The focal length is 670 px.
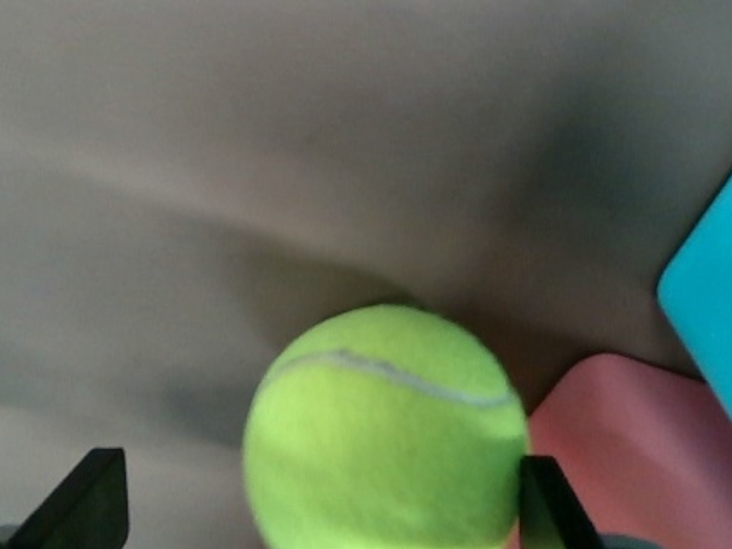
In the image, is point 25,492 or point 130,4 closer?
point 130,4

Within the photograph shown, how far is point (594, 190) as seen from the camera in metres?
0.146

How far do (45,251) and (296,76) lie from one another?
0.062 metres

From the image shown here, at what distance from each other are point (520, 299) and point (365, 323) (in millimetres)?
41

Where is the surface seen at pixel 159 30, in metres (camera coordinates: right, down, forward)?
(-0.036, -0.042, 0.112)

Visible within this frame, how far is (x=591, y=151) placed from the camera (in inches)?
5.52

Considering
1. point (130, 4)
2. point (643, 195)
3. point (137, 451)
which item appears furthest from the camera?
point (137, 451)

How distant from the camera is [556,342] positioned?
0.172m

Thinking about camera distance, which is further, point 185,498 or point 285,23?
point 185,498

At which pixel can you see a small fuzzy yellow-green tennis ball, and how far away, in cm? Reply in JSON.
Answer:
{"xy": [385, 456], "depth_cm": 13.4}

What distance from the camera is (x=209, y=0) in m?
0.111

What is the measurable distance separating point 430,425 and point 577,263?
0.054 meters

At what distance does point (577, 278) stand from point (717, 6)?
0.218ft

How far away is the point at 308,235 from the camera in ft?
0.464

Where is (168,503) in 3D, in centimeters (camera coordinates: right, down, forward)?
(-5.3, 6.1, 18.4)

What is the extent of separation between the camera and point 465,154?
0.446ft

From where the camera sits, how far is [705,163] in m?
0.146

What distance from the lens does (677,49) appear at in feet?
0.425
